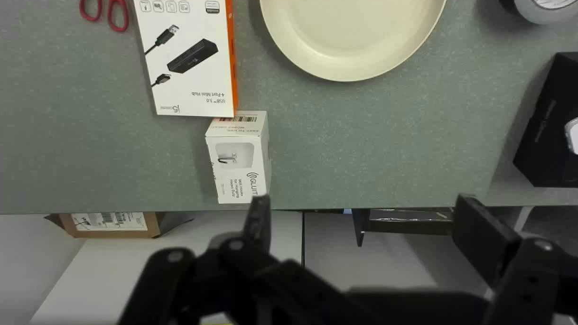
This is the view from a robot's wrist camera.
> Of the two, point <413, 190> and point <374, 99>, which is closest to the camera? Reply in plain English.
When point <413, 190> and point <374, 99> are compared by distance to the camera, the closer is point <374, 99>.
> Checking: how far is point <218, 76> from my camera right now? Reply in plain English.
From the viewpoint of this photo, point <218, 76> is 529 mm away.
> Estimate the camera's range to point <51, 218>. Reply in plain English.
Point <51, 218> lies at roughly 985 mm from the camera.
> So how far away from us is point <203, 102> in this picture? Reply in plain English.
The depth at point <203, 102> is 554 mm.
